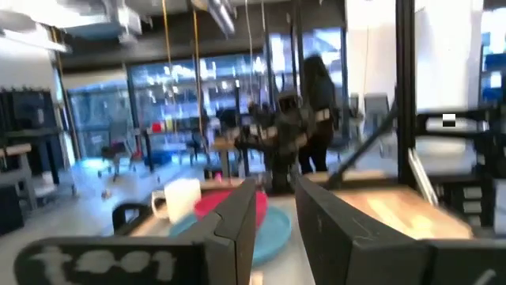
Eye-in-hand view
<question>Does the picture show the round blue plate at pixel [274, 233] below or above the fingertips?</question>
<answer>below</answer>
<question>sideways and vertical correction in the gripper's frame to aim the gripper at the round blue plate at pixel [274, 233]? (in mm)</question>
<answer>right: 29 millimeters / down: 293 millimeters</answer>
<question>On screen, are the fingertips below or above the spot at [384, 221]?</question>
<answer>above</answer>
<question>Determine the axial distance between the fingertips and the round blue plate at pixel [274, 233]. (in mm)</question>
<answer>334 millimeters</answer>
